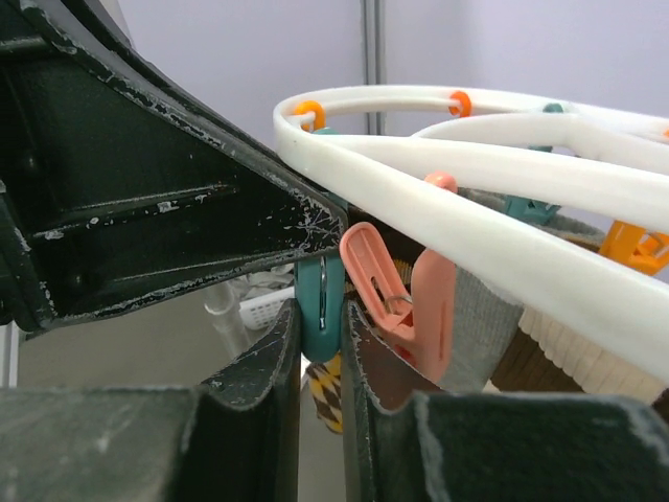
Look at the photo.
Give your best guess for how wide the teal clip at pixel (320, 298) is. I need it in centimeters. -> Roughly 1.3 centimeters
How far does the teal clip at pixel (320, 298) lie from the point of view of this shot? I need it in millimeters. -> Roughly 129 millimeters
